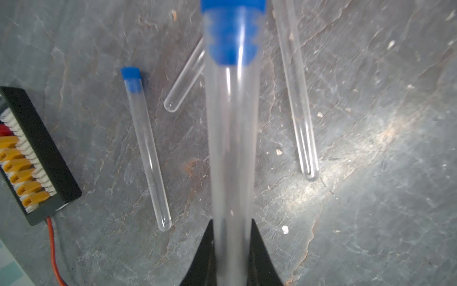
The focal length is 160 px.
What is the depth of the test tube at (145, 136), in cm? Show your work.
Actual size ≈ 16.4 cm
Endpoints: (129, 67), (167, 229)
Apparent size = √((167 − 129)² + (229 − 67)²) = 166 px
Depth = focal length × actual size / apparent size = 160 × 16.4 / 166 = 15.8 cm
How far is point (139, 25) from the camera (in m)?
0.160
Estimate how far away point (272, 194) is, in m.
0.155
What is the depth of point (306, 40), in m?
0.136
